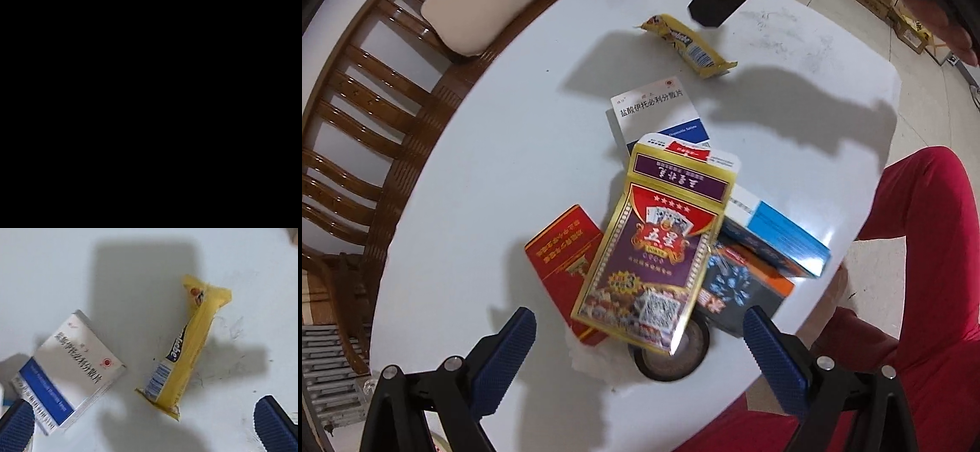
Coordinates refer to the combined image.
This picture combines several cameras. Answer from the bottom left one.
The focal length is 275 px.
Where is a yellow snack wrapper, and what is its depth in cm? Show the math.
Pixel: (187, 347)
Endpoints: (155, 407), (209, 284)
Span in the image = √((209 - 155)² + (407 - 284)²) = 134 px
Physical span ≈ 9.5 cm
Distance from the camera = focal length × physical span / span in the image = 275 × 9.5 / 134 = 19.5 cm
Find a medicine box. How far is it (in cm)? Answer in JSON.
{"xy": [75, 369], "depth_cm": 20.0}
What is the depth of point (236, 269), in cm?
22.3
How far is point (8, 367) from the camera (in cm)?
23.3
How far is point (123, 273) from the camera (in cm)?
23.9
